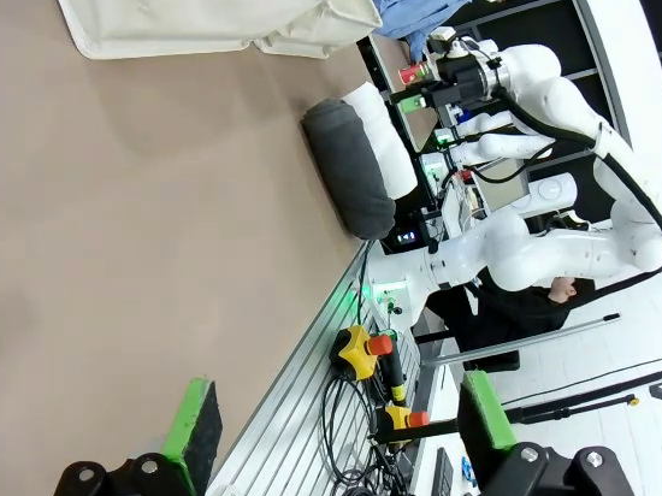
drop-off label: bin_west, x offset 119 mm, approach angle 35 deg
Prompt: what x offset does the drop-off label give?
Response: 119 mm

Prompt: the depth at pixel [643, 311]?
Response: It's roughly 2.670 m from the lens.

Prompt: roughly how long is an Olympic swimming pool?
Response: 50 metres

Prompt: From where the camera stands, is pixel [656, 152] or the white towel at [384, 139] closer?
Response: Should be the white towel at [384, 139].

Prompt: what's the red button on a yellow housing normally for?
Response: Emergency stop

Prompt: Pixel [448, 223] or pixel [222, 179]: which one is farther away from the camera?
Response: Pixel [448, 223] is the more distant one.

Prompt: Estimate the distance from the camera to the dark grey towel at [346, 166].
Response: 0.593 m.

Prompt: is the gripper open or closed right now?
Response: It's open, with a wide gap between the two fingers.

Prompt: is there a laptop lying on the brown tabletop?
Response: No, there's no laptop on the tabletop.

